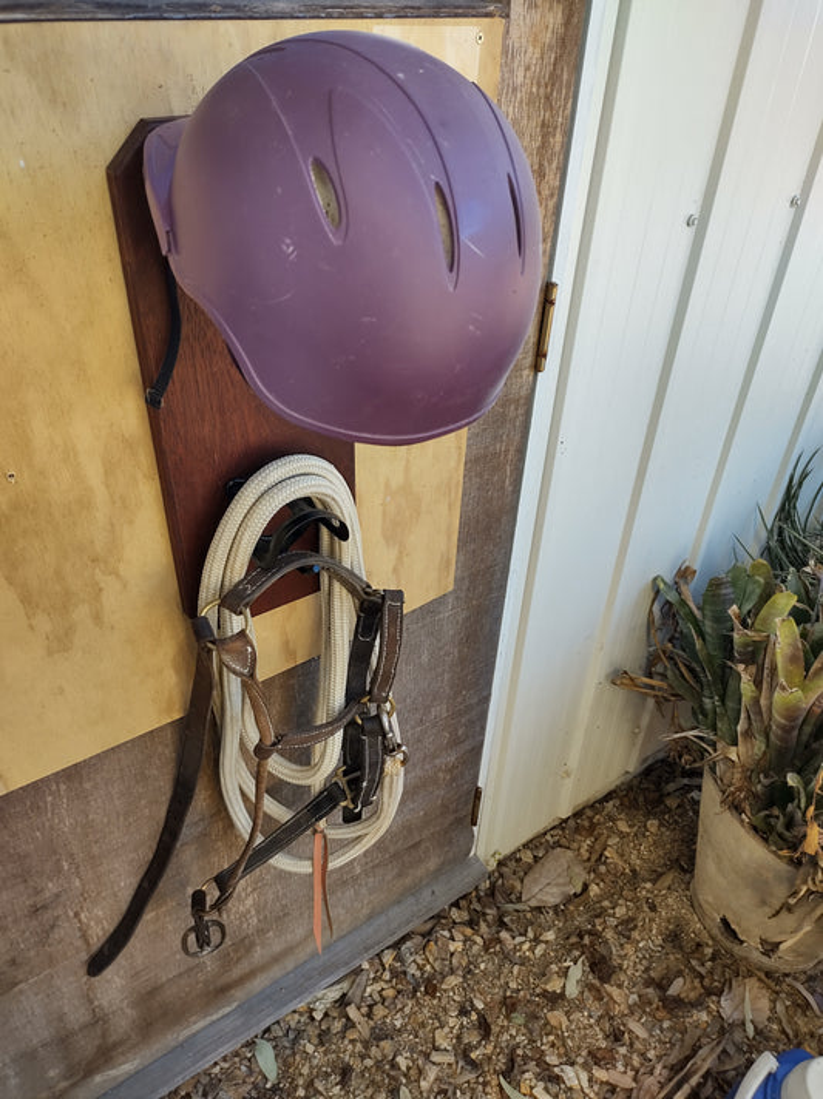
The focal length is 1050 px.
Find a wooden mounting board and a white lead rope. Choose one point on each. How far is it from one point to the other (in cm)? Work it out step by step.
Wooden mounting board: at (199, 397), depth ≈ 76.6 cm
White lead rope: at (331, 655), depth ≈ 92.2 cm
Difference in the image plane ≈ 22.1 cm
Depth difference = 92.2 - 76.6 = 15.6 cm
Distance = √(difference in the image plane² + depth difference²) = √(22.1² + 15.6²) = 27.1 cm
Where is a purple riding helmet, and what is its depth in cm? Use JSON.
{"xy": [354, 235], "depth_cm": 58.9}
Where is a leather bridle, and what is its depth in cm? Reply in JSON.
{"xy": [337, 792], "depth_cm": 99.4}
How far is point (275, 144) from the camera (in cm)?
59.1
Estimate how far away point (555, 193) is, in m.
0.897
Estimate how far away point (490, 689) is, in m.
1.239
